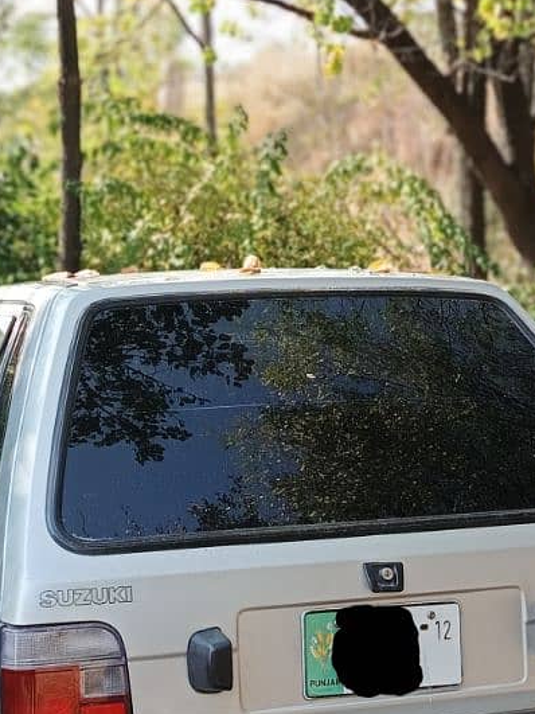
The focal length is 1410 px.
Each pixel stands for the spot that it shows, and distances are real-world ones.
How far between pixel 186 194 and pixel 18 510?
267 inches

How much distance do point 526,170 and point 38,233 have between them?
17.2 feet

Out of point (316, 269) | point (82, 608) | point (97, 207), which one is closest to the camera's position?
point (82, 608)

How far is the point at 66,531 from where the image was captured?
3.11 metres

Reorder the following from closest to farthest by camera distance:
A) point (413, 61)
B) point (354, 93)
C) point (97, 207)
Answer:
point (97, 207) → point (413, 61) → point (354, 93)

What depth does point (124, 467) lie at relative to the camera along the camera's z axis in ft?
10.6

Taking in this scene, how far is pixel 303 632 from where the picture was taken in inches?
125

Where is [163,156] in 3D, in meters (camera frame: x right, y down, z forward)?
(-0.73, -1.41, 10.01)

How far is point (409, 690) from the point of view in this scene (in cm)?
326

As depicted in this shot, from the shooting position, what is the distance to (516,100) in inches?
548

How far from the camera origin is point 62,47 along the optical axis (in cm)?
854

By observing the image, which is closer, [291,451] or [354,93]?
[291,451]

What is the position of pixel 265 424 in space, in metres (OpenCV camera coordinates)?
(0.00, 0.16, 3.40)

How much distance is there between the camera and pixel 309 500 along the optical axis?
332cm

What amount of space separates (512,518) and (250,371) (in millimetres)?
733

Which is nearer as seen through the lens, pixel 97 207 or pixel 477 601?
pixel 477 601

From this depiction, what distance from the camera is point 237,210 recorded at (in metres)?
9.58

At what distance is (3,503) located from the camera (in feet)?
10.7

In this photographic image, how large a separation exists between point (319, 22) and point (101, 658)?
26.9 feet

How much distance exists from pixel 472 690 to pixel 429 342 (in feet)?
3.02

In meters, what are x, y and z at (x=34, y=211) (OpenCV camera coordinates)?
(-1.77, -1.10, 10.74)

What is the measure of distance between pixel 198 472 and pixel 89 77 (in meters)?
9.44
